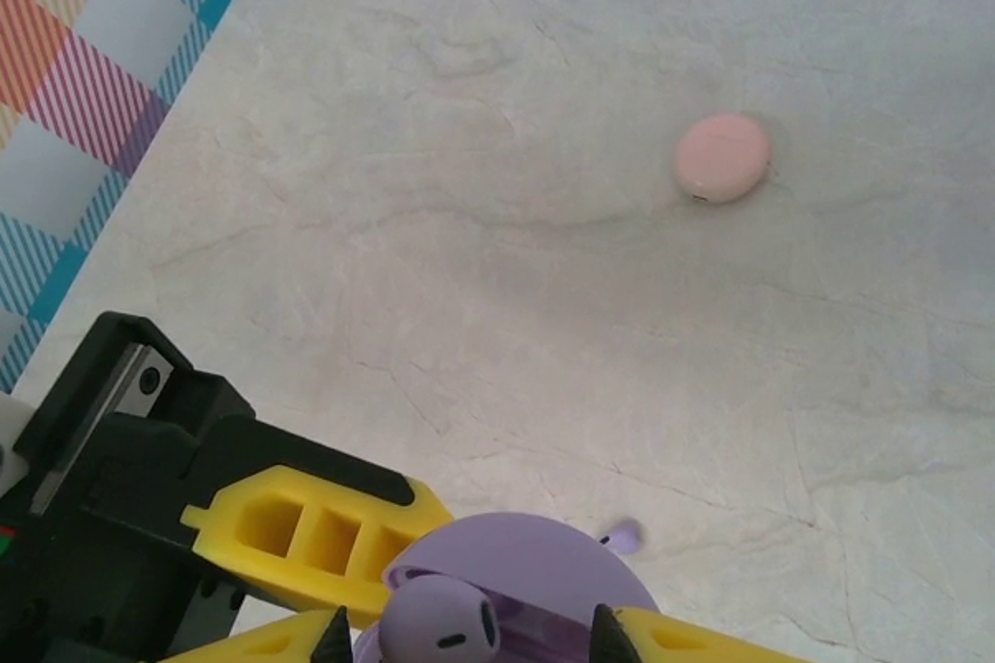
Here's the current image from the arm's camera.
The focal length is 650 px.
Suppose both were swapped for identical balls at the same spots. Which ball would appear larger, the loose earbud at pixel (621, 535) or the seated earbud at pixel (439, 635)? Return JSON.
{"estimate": "the seated earbud"}
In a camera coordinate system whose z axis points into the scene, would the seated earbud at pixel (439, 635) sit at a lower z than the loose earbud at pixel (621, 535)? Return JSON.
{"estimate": "yes"}
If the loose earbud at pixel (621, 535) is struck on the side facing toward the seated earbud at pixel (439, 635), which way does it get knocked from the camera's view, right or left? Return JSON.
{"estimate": "right"}
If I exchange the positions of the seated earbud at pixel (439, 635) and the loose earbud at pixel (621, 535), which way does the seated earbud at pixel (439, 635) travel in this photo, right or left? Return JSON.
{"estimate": "right"}
